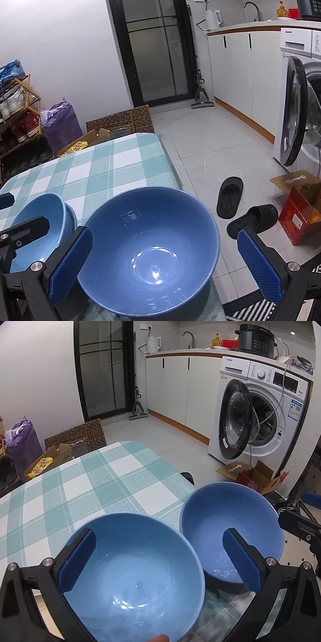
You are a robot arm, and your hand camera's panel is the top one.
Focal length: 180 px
- What's the depth of the open cardboard box at (308, 207) in this frame, in millimetres? Answer in JSON.
- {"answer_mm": 464}
- Could you tell me how far apart the open cardboard box at (308, 207) and the darker blue glazed bowl at (153, 248) really are, in millimetres? Answer in JSON.
- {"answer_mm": 581}
- Give me the depth of the darker blue glazed bowl at (153, 248). [millimetres] Answer in JSON.
- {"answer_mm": 249}
- Pick the nearer of the surface at (272, 89) and the surface at (85, 269). Answer in JSON.
- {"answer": "surface at (85, 269)"}
- Does the surface at (72, 317) or the surface at (21, 152) sit farther from the camera? Answer in JSON.
- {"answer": "surface at (21, 152)"}
- camera distance: the surface at (169, 57) less than the surface at (17, 137)? Answer in JSON.
- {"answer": false}
- Estimate the true distance between the surface at (272, 89) and the surface at (155, 239). [millimetres] Answer in JSON.
- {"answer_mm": 1196}
